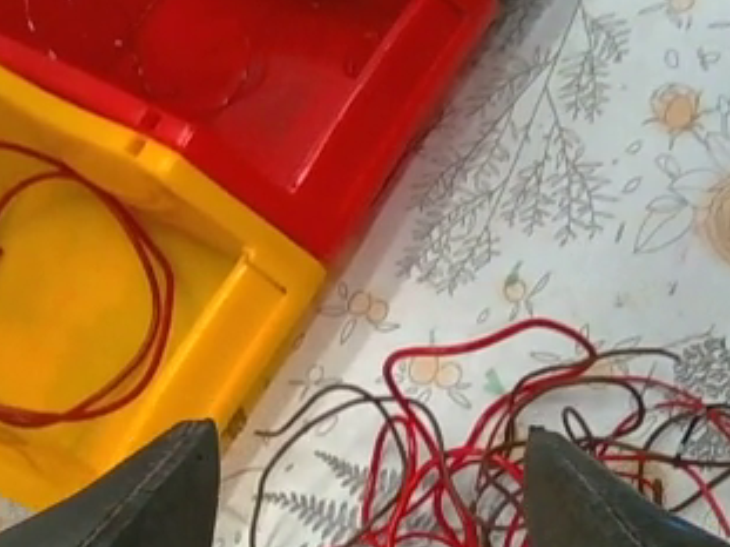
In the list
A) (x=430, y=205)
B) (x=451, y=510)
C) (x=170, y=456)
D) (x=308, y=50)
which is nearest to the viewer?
(x=170, y=456)

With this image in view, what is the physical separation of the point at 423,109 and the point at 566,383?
0.113 meters

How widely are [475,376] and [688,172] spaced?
0.106 m

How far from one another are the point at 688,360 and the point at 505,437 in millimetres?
66

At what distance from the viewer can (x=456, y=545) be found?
0.975ft

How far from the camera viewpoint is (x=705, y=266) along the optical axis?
0.316 meters

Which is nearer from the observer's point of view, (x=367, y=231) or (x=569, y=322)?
(x=569, y=322)

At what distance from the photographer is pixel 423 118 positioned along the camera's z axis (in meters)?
0.344

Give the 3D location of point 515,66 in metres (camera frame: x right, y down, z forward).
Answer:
(0.060, -0.081, 0.370)

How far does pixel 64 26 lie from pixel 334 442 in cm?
21.6

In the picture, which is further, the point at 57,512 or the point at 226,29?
the point at 226,29

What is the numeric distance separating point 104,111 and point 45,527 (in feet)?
0.795

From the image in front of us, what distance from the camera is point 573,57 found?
364 mm

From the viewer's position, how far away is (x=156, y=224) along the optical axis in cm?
38.4

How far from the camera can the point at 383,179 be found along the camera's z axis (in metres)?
0.357

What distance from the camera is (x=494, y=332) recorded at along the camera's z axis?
1.079 feet

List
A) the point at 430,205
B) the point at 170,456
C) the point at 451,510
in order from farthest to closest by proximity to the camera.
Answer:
the point at 430,205 → the point at 451,510 → the point at 170,456

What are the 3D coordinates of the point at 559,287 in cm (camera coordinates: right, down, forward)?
(7.0, 0.5, 32.8)

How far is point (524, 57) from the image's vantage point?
0.370m

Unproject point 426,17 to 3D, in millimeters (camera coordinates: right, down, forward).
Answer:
(22, -92, 339)

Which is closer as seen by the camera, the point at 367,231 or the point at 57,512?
the point at 57,512

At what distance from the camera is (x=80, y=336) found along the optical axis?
0.379 metres

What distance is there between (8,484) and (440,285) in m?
0.163
